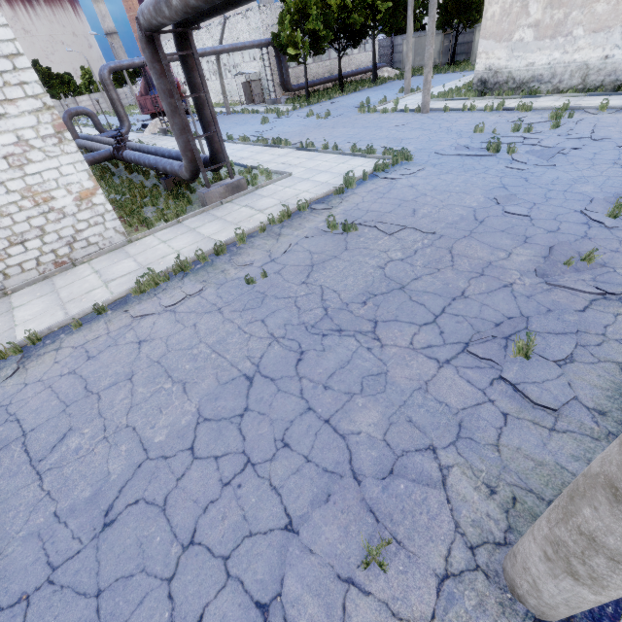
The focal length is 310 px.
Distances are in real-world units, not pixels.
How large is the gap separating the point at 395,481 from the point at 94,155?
21675mm

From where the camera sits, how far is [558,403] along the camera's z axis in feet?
12.4

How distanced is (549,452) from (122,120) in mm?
32389

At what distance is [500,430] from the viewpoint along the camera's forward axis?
147 inches

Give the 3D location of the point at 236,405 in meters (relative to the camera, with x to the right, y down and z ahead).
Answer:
(-1.09, 1.39, 4.56)

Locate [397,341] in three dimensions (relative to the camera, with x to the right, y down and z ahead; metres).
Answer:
(1.41, 0.50, 5.05)

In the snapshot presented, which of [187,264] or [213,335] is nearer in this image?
[213,335]

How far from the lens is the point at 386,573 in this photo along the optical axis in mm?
2879

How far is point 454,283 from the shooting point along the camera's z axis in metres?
5.98

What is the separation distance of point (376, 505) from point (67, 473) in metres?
4.01

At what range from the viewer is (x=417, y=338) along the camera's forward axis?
5.04 metres

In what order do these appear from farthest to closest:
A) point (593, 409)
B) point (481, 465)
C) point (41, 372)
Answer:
point (41, 372) → point (593, 409) → point (481, 465)

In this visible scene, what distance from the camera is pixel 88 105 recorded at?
6775cm

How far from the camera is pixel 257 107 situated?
34156mm

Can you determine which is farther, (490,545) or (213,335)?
(213,335)

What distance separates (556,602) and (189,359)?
521cm

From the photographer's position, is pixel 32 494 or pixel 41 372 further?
pixel 41 372

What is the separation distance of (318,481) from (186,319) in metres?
4.23

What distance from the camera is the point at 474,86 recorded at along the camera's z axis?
19719 mm

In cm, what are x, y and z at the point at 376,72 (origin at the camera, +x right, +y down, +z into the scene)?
(734, -2668, 3478)

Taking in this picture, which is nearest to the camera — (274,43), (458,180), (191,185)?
(458,180)

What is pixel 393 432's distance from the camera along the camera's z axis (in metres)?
3.90

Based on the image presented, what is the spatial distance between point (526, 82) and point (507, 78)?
1.08 meters
